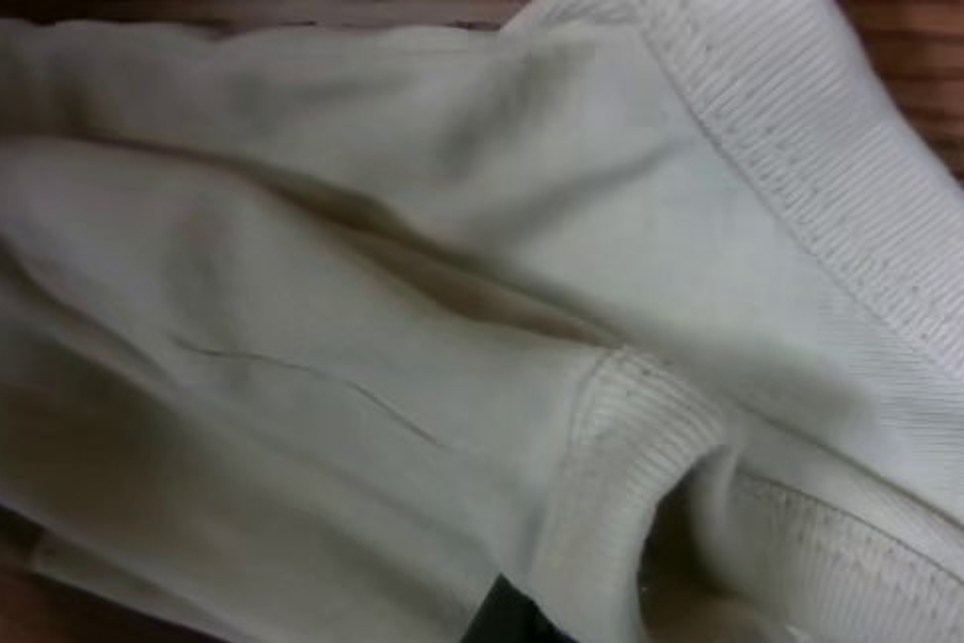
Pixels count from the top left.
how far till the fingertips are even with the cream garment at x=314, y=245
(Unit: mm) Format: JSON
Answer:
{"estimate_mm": 19}
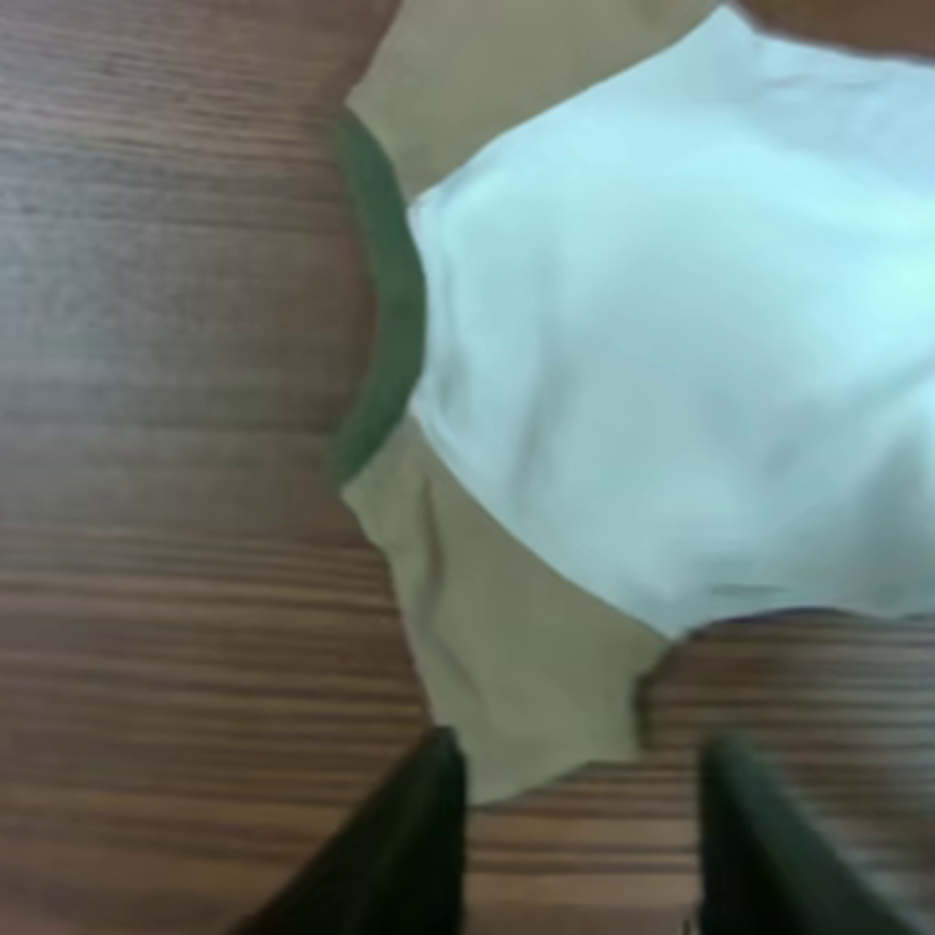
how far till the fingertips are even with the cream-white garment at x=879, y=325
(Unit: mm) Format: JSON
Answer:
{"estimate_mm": 241}
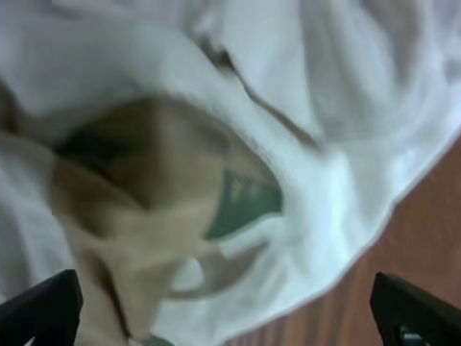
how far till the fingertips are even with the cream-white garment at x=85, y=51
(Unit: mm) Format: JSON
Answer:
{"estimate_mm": 26}
